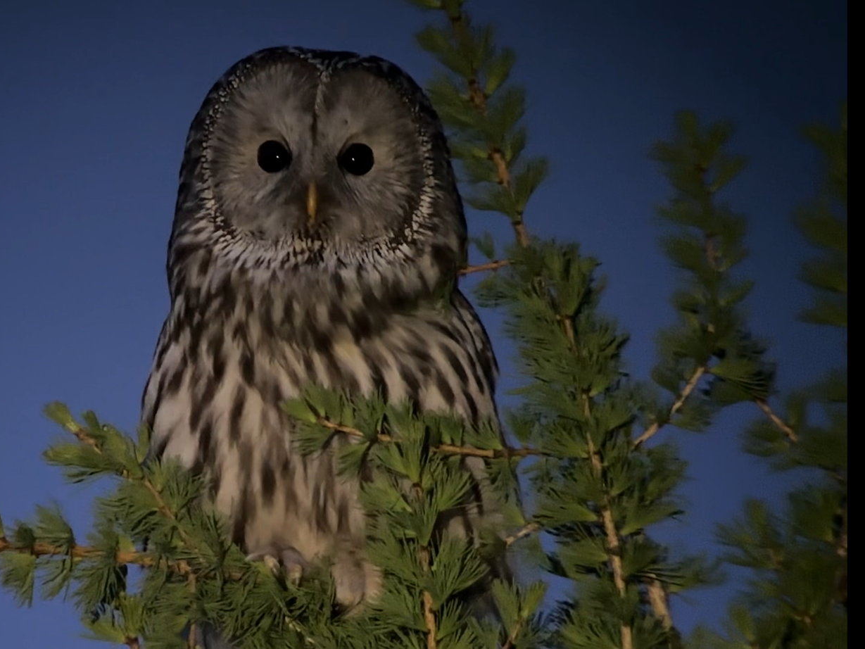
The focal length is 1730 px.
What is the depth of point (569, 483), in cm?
76.9
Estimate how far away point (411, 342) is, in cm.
101.5
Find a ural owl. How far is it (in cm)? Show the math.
Location: (311, 293)
Opposite edges: (286, 563), (332, 52)
Apparent size = √((332 - 286)² + (563 - 52)²) = 513 px
Real size ≈ 30.0 cm
Distance from the camera = focal length · real size / apparent size = 1730 · 30.0 / 513 = 101.2 cm
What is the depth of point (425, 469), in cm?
80.6
